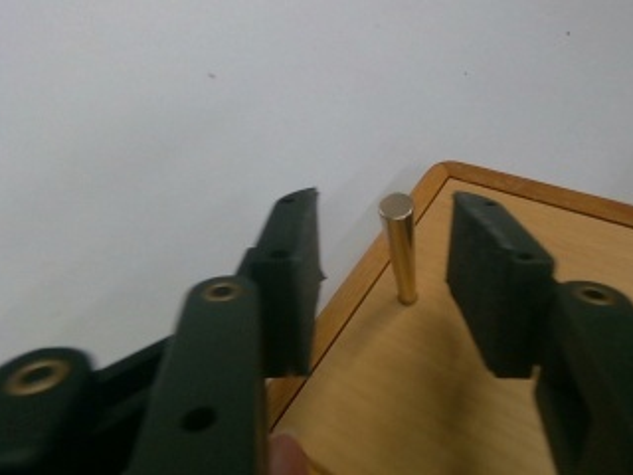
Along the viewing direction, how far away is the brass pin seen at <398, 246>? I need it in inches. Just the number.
4
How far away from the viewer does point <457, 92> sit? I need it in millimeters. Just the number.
205
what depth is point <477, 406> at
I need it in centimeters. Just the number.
10
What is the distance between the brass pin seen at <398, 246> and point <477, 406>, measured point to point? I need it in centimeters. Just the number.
4
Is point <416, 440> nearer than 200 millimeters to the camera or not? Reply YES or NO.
YES
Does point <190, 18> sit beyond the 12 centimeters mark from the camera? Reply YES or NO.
YES
